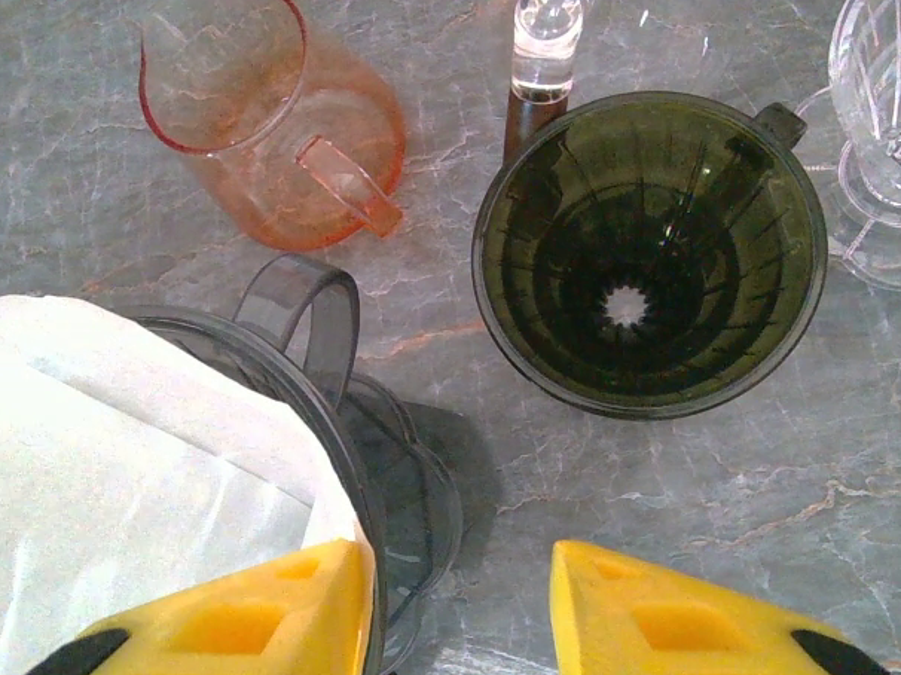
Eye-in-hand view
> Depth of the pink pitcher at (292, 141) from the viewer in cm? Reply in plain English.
Around 22.5 cm.
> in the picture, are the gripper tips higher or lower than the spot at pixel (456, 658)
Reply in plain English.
The gripper tips are higher in the picture.
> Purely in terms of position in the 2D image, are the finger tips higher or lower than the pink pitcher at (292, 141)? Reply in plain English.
The finger tips are lower in the 2D image.
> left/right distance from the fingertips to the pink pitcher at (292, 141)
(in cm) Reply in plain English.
Estimate: 6.4 cm to the left.
